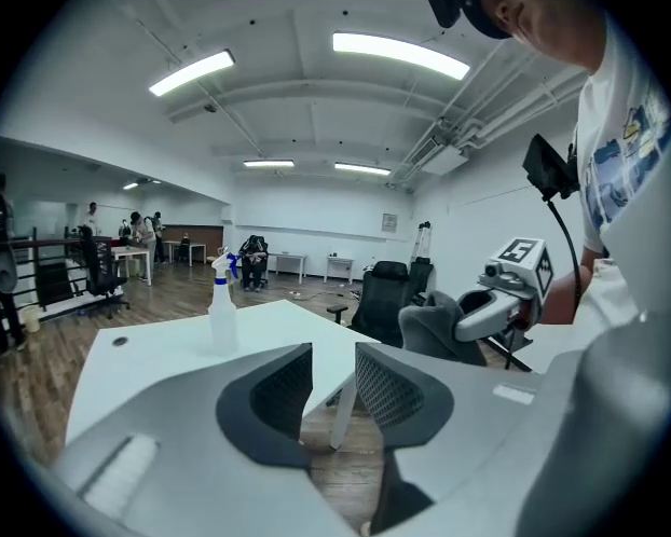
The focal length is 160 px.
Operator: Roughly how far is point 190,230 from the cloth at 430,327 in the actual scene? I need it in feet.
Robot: 22.3 ft
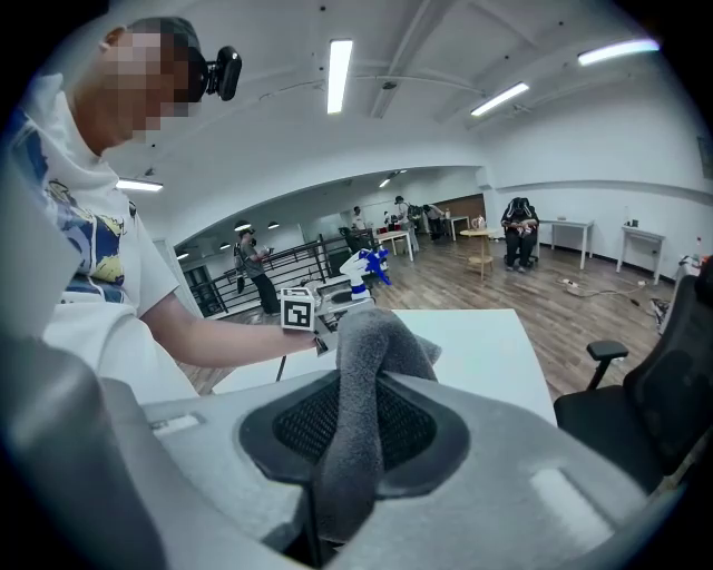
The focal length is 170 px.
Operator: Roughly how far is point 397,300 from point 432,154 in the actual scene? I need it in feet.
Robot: 11.1 ft
